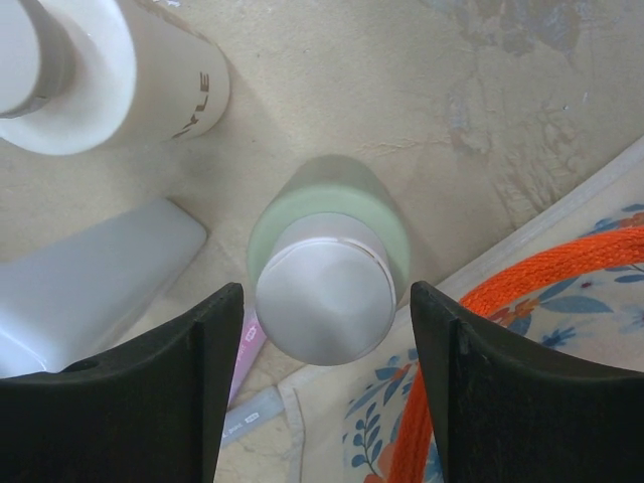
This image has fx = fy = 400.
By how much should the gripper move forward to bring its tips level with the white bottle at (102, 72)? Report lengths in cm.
4.7cm
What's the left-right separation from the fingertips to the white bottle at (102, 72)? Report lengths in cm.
7.6cm left
